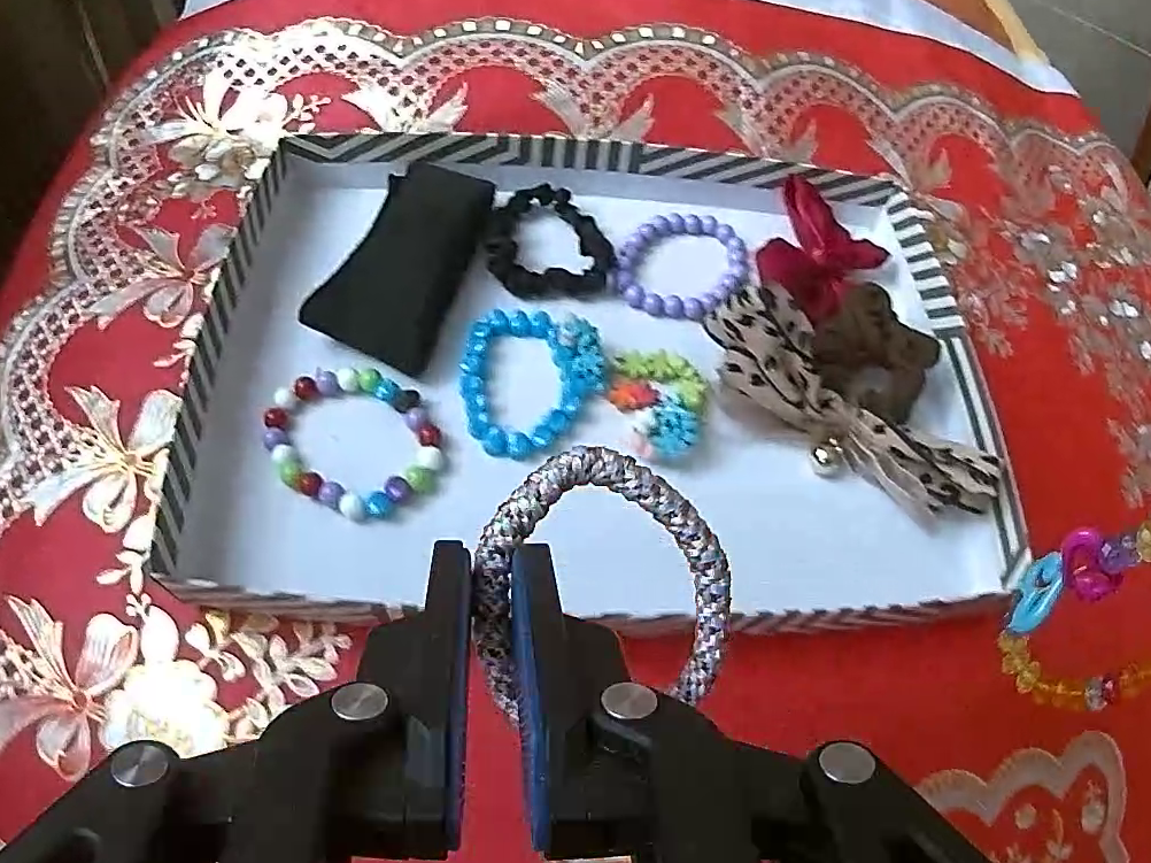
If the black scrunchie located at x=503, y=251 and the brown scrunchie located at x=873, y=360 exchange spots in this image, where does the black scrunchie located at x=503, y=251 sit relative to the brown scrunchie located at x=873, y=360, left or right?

right

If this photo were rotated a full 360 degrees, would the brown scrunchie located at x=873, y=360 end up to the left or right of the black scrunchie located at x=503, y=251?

right

